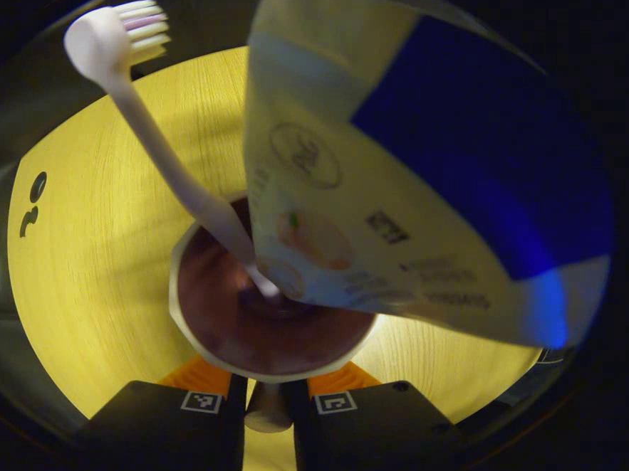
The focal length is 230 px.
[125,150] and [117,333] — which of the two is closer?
[117,333]

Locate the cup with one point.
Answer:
[215, 330]

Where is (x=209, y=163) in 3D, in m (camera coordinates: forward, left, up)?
(0.171, 0.087, 0.071)

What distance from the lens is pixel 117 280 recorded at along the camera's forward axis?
142 millimetres

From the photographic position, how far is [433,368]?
16.7 cm

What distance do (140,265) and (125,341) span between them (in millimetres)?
89

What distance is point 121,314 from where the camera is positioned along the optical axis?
138 millimetres

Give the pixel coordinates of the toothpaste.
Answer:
[386,209]

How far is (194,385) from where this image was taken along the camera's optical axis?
0.064 meters

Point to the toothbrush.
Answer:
(151, 131)

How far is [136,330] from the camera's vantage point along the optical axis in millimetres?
138

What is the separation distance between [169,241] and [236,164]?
9.2cm

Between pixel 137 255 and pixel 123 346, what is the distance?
106mm

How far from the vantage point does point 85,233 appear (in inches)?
5.62

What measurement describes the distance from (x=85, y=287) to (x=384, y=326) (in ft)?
0.931

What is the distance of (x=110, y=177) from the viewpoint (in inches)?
6.11

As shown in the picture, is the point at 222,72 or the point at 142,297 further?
the point at 222,72

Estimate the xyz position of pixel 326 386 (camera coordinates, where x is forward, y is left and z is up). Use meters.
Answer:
(0.076, -0.009, -0.071)

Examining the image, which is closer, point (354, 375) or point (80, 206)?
point (354, 375)

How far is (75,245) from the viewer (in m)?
0.138
